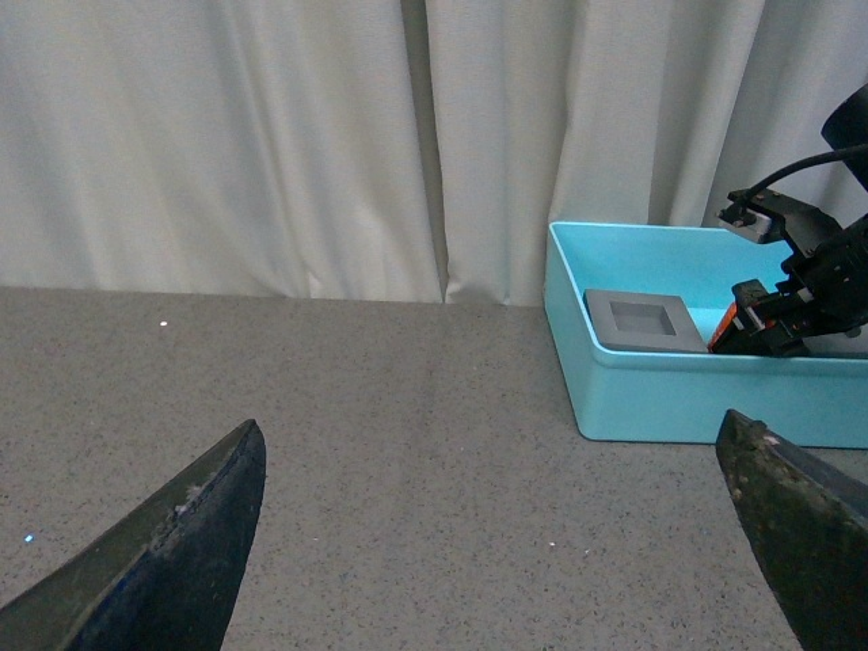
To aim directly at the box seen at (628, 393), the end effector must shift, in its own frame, down.
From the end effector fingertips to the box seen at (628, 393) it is 362 millimetres.
